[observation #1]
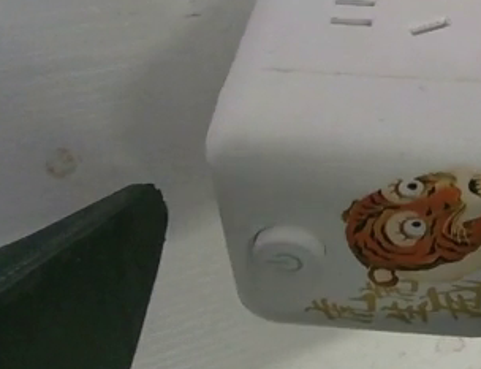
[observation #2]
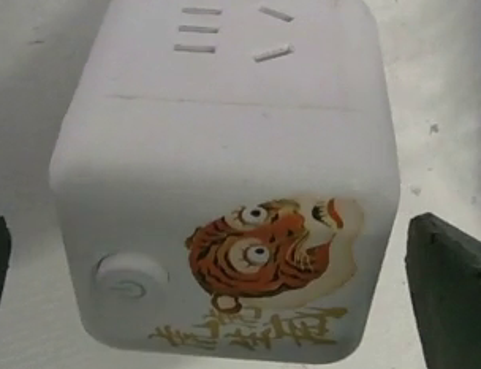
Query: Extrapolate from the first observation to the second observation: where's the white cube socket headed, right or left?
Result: left
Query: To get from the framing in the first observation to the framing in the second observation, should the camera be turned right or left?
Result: right
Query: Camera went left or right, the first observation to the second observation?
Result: right
